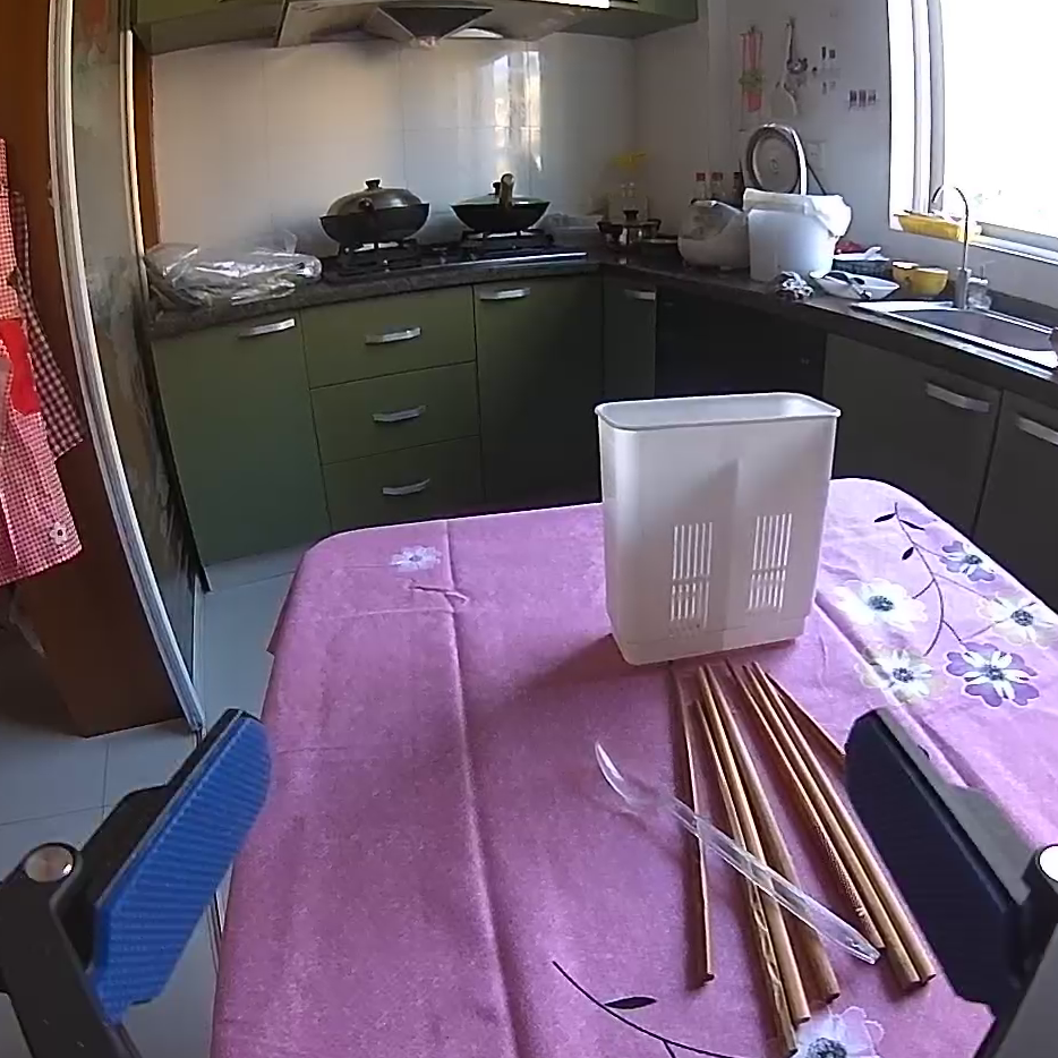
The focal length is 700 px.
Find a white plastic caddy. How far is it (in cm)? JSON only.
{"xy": [711, 484], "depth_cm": 38.5}
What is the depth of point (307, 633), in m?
0.483
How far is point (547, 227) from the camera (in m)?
2.310
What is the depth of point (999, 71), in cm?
121.5
